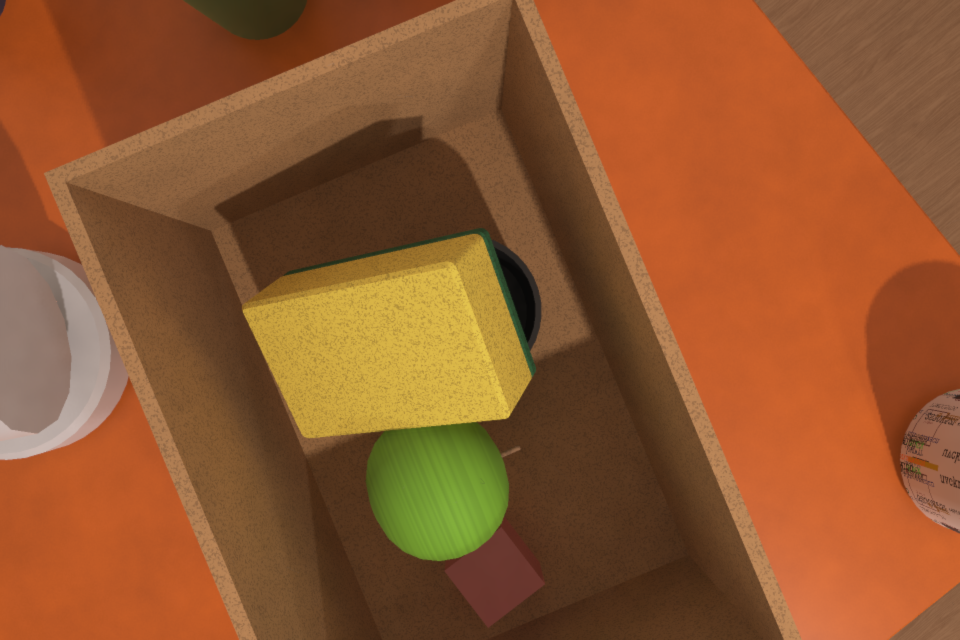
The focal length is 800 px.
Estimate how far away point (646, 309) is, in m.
0.309
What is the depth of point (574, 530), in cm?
47.5
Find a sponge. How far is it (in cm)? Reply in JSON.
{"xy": [395, 338], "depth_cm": 34.0}
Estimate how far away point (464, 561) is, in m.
0.436
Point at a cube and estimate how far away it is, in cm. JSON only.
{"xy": [497, 574], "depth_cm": 43.6}
